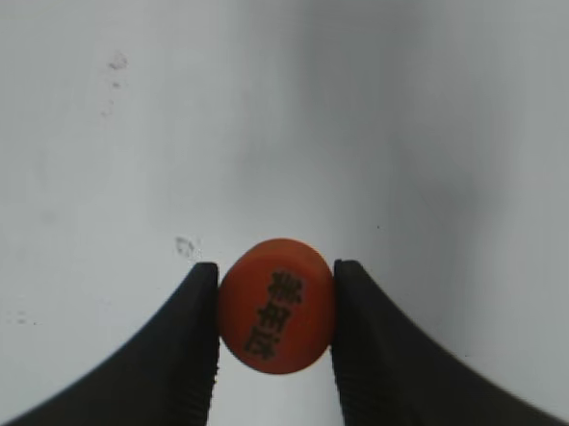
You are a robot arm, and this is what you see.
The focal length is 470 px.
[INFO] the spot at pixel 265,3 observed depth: 18.4 cm
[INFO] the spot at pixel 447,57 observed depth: 18.5 cm
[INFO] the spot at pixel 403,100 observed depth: 18.7 cm
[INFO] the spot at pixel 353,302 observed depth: 9.6 cm
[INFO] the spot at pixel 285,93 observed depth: 18.8 cm
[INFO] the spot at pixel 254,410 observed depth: 20.8 cm
